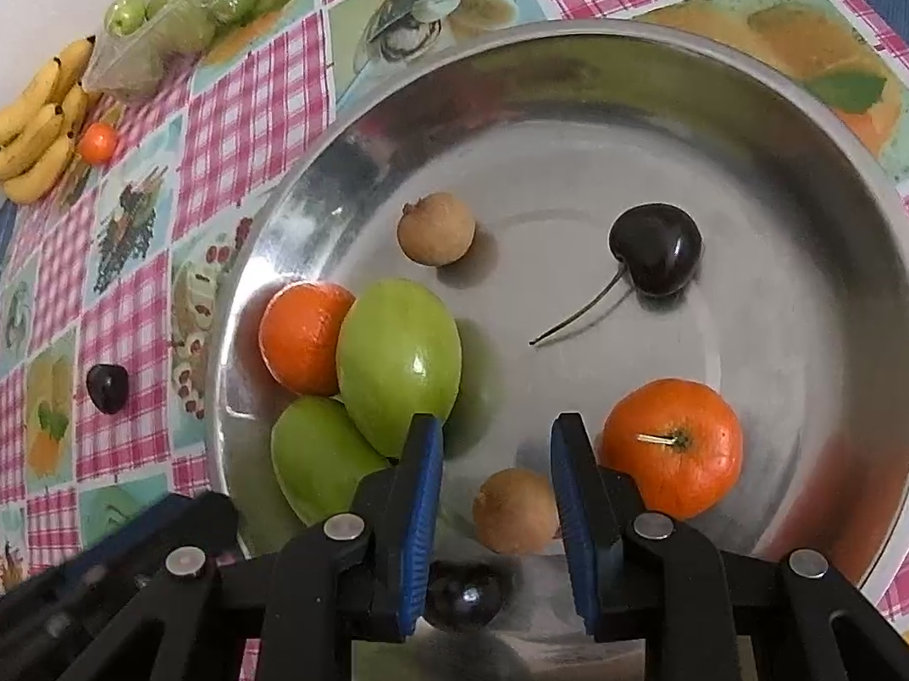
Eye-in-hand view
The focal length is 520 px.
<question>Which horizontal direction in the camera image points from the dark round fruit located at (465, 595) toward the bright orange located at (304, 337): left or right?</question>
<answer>left</answer>
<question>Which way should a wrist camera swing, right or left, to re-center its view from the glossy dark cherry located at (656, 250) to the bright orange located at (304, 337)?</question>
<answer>left</answer>
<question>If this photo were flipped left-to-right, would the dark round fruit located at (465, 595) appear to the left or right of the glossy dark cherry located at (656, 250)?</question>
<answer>right</answer>
